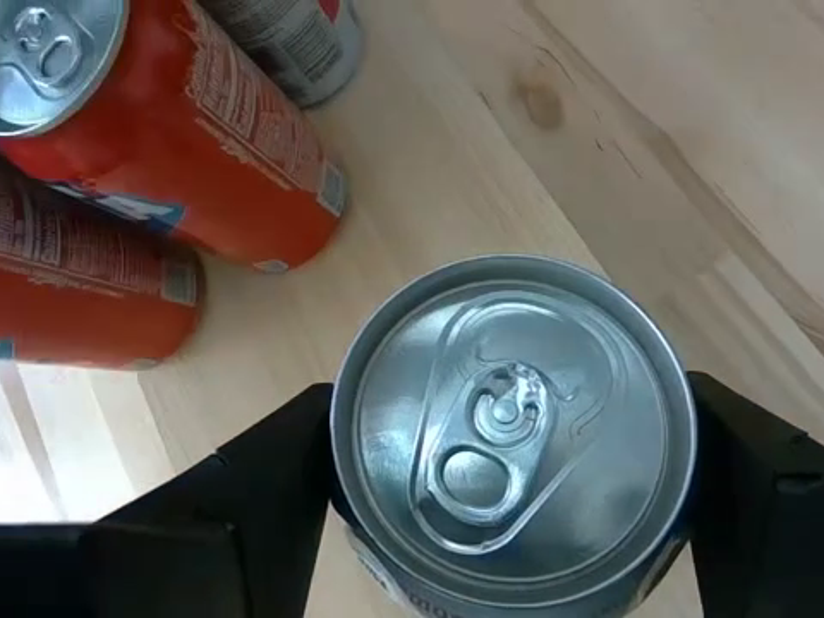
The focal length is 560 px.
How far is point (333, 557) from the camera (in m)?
0.215
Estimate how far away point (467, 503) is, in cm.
8.4
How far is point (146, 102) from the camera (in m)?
0.131
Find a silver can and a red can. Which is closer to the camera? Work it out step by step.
Silver can: pixel (517, 430), depth ~ 8.5 cm
Red can: pixel (9, 275), depth ~ 16.4 cm
Depths: 8.5 < 16.4
Answer: silver can
